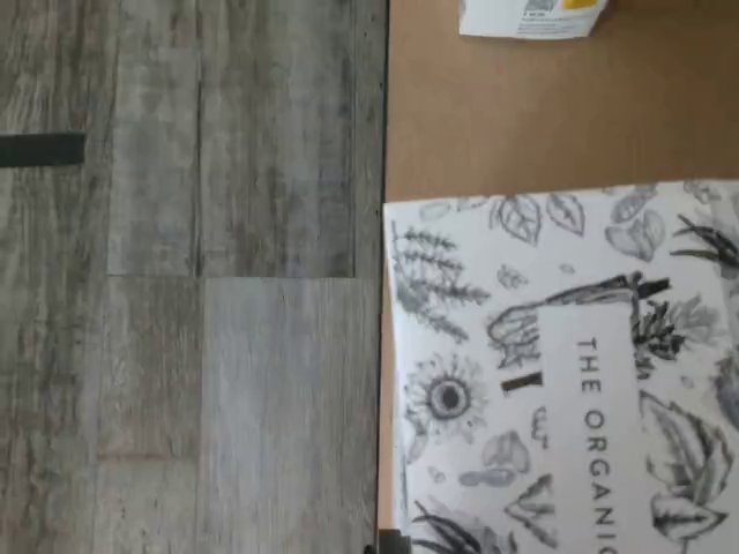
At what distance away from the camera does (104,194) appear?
38.6cm

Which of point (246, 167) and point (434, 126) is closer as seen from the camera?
point (434, 126)

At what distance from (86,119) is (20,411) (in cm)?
16.3

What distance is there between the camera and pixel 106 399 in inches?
14.68

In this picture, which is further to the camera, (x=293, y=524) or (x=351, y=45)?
(x=351, y=45)

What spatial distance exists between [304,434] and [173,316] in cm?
9.5

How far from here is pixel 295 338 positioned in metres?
0.376

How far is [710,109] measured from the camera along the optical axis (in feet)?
1.015

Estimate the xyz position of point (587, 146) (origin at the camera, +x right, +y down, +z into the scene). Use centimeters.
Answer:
(9.2, -6.3, 30.9)

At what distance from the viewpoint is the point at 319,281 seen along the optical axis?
1.246ft

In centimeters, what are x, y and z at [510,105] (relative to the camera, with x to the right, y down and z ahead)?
(5.9, -8.2, 31.2)

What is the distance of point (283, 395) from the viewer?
1.223 feet

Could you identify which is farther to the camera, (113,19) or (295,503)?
(113,19)

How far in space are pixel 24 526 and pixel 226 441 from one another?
11.3cm

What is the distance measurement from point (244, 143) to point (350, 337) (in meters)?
0.123

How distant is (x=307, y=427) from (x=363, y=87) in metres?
0.191

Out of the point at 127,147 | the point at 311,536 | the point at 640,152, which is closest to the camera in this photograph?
the point at 640,152

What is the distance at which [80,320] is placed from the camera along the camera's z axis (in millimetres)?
378

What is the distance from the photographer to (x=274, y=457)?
1.211 feet

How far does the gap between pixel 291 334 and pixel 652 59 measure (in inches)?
8.70

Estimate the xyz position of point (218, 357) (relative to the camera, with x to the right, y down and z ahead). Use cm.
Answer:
(-8.7, 3.6, 37.5)

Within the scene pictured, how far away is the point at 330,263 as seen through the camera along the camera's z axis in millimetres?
381

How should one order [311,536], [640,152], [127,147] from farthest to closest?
1. [127,147]
2. [311,536]
3. [640,152]
